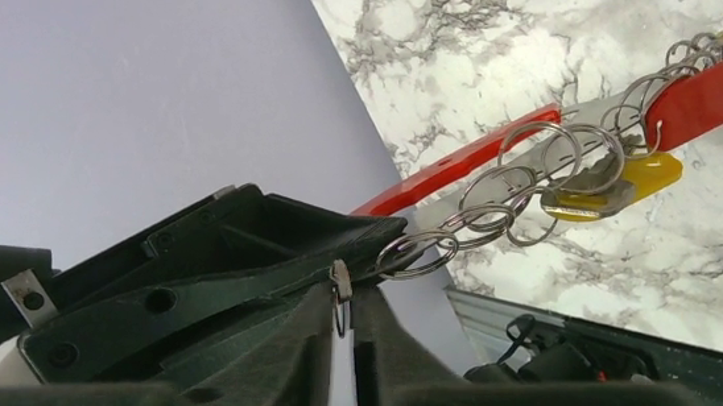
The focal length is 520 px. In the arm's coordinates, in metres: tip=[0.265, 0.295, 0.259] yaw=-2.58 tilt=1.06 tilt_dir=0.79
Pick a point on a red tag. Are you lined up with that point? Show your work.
Red tag: at (702, 102)
Spot straight below the gripper: (395, 265)
Offset right in the image ~ 0.009 m
Offset up in the image ~ 0.020 m
Image right, in the arm's axes = (cos(yaw), sin(yaw)) = (cos(-2.58), sin(-2.58)) = (-0.846, -0.533)
Image up, in the arm's axes = (-sin(yaw), cos(yaw)) = (0.533, -0.846)
Move = offset right * image right + offset up * image up = 0.009 * (-0.846, -0.533) + 0.020 * (0.533, -0.846) = (0.003, -0.022) m
Goal = tip + move = (0.265, 0.295) + (0.003, -0.022) = (0.268, 0.273) m
Length of the move = sqrt(0.003**2 + (-0.022)**2) = 0.022 m
Lined up (within 0.02 m)? 0.022 >= 0.02, so no
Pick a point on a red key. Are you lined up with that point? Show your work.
Red key: at (482, 150)
Spot straight below the gripper: (395, 265)
Offset right in the image ~ -0.036 m (as if seen from straight overhead; perspective puts the point's pixel right of the landing spot)
Offset up in the image ~ -0.031 m (as if seen from straight overhead; perspective puts the point's pixel above the landing spot)
Image right, in the arm's axes = (cos(yaw), sin(yaw)) = (cos(-2.58), sin(-2.58)) = (-0.846, -0.533)
Image up, in the arm's axes = (-sin(yaw), cos(yaw)) = (0.533, -0.846)
Move = offset right * image right + offset up * image up = -0.036 * (-0.846, -0.533) + (-0.031) * (0.533, -0.846) = (0.014, 0.045) m
Goal = tip + move = (0.265, 0.295) + (0.014, 0.045) = (0.279, 0.340) m
Length of the move = sqrt(0.014**2 + 0.045**2) = 0.047 m
Lined up (within 0.02 m)? 0.047 >= 0.02, so no
